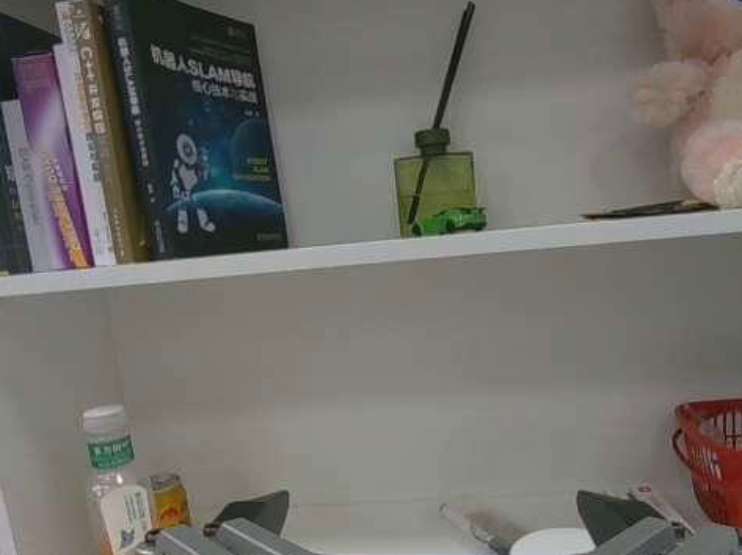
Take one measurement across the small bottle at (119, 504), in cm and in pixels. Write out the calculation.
Actual span ≈ 5.4 cm
Endpoints: (90, 509), (147, 500)
Span in the image = √((147 - 90)² + (509 - 500)²) = 58 px
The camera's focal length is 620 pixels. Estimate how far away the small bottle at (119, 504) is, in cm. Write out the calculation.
Depth = focal length × actual span / span in the image = 620 × 5.4 / 58 = 57.7 cm
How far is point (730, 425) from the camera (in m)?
0.76
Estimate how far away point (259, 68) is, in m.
0.71
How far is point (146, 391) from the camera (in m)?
0.83
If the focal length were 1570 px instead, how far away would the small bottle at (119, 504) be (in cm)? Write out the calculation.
Depth = focal length × actual span / span in the image = 1570 × 5.4 / 58 = 146.2 cm
